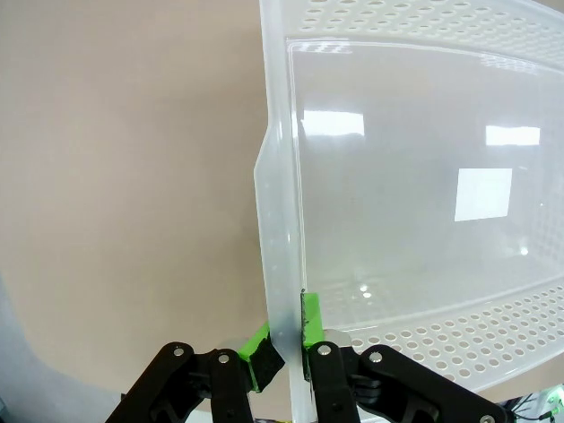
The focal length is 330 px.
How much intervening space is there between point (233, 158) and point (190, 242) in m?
0.077

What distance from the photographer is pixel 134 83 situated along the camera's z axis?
0.220 m

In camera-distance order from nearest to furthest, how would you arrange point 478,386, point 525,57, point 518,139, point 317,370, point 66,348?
1. point 317,370
2. point 478,386
3. point 525,57
4. point 518,139
5. point 66,348

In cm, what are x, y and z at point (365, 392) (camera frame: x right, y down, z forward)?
(2.8, 6.0, 9.3)

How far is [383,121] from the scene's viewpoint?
0.201 metres

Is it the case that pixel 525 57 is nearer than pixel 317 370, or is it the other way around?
pixel 317 370

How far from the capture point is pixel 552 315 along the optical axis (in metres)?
0.181

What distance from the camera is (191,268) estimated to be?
260 mm

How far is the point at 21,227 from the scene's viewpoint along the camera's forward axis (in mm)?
275

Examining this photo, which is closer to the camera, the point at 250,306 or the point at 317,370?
the point at 317,370

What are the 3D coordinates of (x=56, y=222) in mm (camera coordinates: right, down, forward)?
(-222, 10, 266)

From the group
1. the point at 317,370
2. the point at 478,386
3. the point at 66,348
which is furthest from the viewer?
the point at 66,348

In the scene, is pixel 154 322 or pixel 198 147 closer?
pixel 198 147

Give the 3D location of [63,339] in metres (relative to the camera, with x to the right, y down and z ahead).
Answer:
(-0.272, 0.157, 0.317)

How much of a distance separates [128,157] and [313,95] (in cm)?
15.1

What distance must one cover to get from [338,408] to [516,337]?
184mm

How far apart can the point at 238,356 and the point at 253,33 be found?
19.8 cm

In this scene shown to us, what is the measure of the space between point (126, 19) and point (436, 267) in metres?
0.310

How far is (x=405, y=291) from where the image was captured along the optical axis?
23.2cm

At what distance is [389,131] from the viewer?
203 millimetres

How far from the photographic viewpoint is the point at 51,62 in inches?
8.61

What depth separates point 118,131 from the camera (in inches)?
9.15

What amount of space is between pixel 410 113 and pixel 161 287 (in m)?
0.244
